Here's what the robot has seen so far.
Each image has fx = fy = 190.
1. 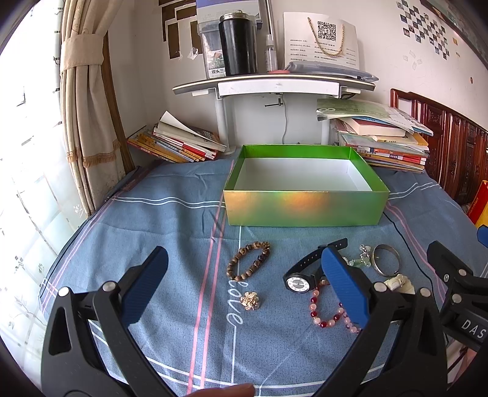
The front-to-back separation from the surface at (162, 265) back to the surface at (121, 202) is 323 mm.
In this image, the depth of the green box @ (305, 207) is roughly 277 mm.
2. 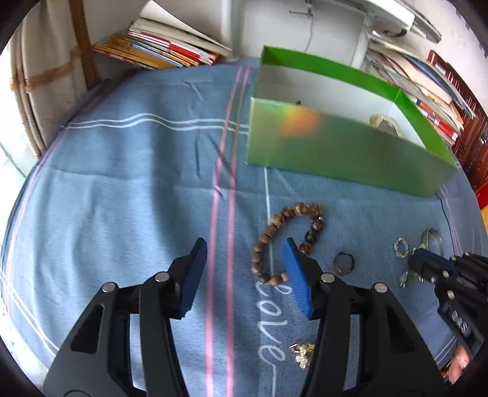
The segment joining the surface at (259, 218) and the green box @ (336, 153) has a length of 89 mm.
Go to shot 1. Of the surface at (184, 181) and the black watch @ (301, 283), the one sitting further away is the surface at (184, 181).
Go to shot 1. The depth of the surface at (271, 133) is 654 mm.
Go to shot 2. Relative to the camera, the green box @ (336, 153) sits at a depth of 150 mm.
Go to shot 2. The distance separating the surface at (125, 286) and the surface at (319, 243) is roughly 162 mm.
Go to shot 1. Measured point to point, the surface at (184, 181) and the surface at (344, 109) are 444 mm apart.
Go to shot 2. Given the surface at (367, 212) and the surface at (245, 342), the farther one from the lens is the surface at (367, 212).
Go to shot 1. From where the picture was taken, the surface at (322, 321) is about 165 mm away.
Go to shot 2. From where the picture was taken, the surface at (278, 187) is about 171 mm away.
